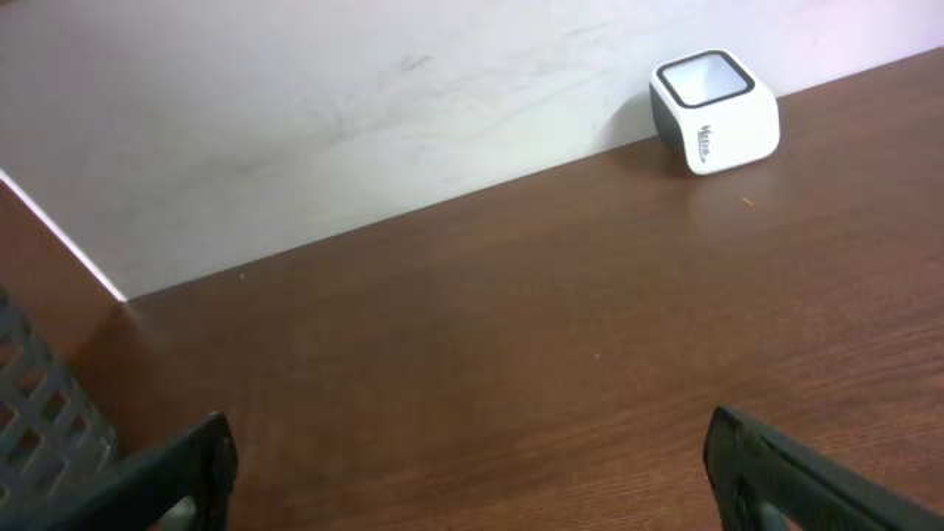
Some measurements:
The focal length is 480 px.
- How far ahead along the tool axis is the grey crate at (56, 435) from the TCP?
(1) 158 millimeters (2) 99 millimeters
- (1) 158 millimeters
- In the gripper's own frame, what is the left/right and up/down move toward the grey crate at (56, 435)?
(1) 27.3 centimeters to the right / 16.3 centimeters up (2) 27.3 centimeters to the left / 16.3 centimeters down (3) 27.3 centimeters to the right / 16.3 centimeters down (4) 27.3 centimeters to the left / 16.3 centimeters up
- (2) 27.3 centimeters to the left / 16.3 centimeters down
